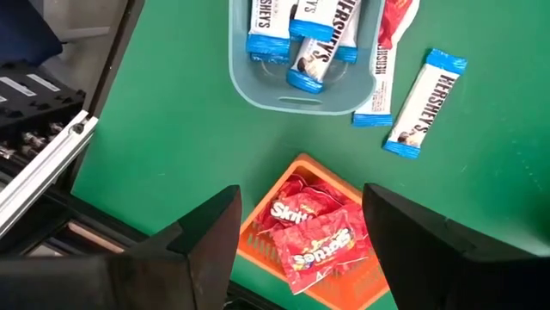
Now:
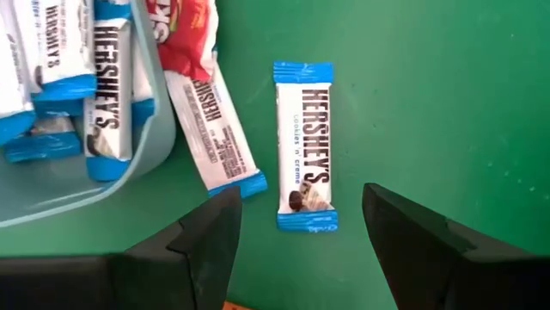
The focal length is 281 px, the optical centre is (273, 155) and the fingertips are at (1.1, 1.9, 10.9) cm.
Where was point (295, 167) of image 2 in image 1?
[412, 119]
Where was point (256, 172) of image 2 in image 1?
[388, 113]
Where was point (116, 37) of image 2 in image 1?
[353, 4]
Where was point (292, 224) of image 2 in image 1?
[392, 147]
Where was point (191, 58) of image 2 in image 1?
[385, 29]
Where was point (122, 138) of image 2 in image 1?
[325, 68]
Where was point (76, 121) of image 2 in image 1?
[293, 43]
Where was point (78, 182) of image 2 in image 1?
[280, 82]
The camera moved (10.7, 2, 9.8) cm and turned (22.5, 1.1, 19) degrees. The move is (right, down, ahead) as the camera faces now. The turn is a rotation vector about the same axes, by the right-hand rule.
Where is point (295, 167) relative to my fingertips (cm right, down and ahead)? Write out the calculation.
In image 1: (412, 119)
Lens distortion: small
Without the rotation = (412, 119) rotated by (-22.5, -1.1, -19) degrees = (404, 186)
Shift in x = 404 - 295 = 109 px
Pixels from centre = 404 - 273 = 131 px
Depth = (focal length * move right - pixels from centre * move ahead) / shift = (281 * 10.7 - 131 * 9.8) / 109 = (3006.7 - 1283.8) / 109 = 1722.9 / 109 = 15.8 cm
Right of the camera = (x - centre x) * depth / focal length = (295 - 273) * 15.8 / 281 = 1.2 cm
Down from the camera = (y - centre y) * depth / focal length = (167 - 155) * 15.8 / 281 = 0.7 cm
Offset = (right, down, depth) - fingertips = (1.2, 0.7, 15.8) - (1.1, 1.9, 10.9) = (0.1, -1.2, 4.9) cm
Is that point where the fingertips would close? no
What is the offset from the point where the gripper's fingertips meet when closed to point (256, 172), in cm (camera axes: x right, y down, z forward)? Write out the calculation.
In image 1: (388, 113)
Lens distortion: small
Without the rotation = (388, 113) rotated by (-22.5, -1.1, -19) degrees = (380, 188)
Shift in x = 380 - 256 = 124 px
Pixels from centre = 380 - 273 = 107 px
Depth = (focal length * move right - pixels from centre * move ahead) / shift = (281 * 10.7 - 107 * 9.8) / 124 = (3006.7 - 1048.6) / 124 = 1958.1 / 124 = 15.8 cm
Right of the camera = (x - centre x) * depth / focal length = (256 - 273) * 15.8 / 281 = -1.0 cm
Down from the camera = (y - centre y) * depth / focal length = (172 - 155) * 15.8 / 281 = 1.0 cm
Offset = (right, down, depth) - fingertips = (-1.0, 1.0, 15.8) - (1.1, 1.9, 10.9) = (-2.1, -0.9, 4.9) cm
Is that point where the fingertips would close? no
